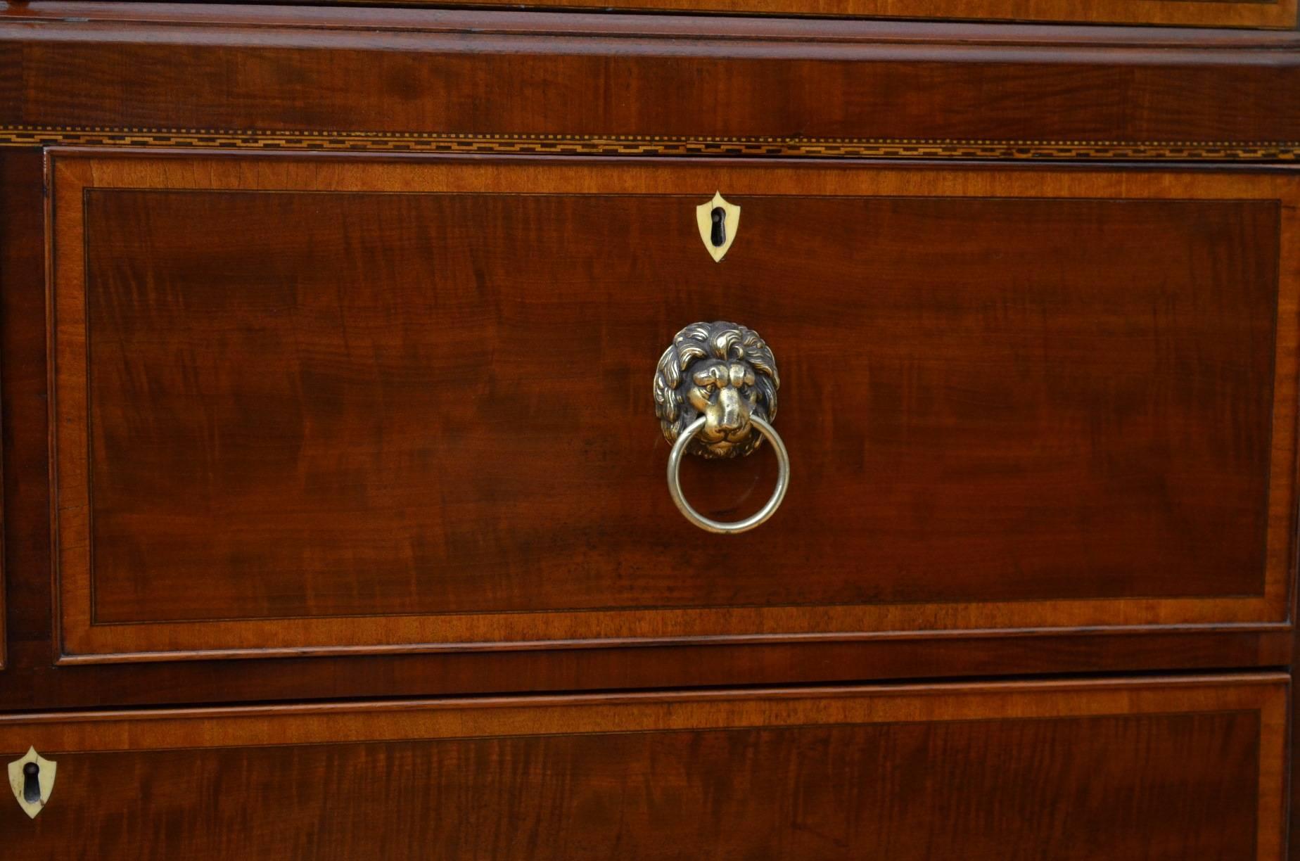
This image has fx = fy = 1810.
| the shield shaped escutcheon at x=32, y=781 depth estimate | 28.5 inches |
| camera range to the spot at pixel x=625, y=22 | 28.5 inches |
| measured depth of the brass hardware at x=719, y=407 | 27.9 inches |
